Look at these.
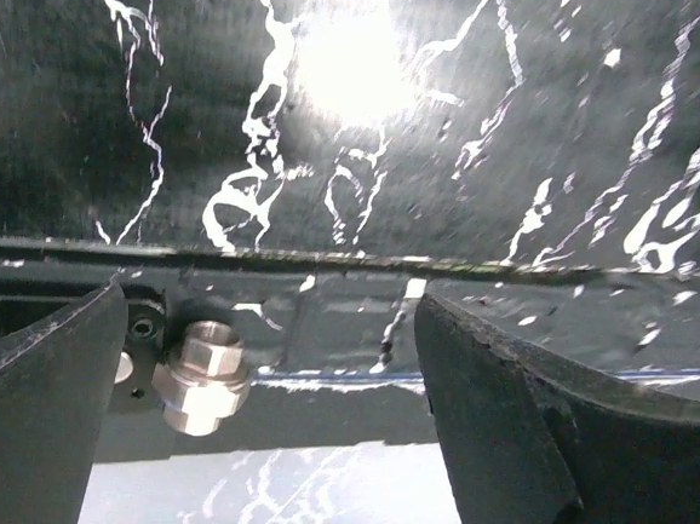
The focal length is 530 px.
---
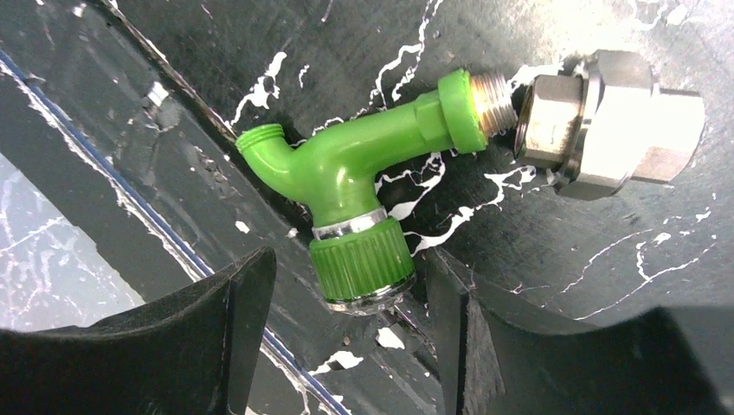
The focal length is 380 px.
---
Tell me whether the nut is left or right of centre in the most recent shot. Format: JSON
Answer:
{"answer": "right"}
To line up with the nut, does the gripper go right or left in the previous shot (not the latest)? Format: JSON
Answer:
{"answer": "left"}
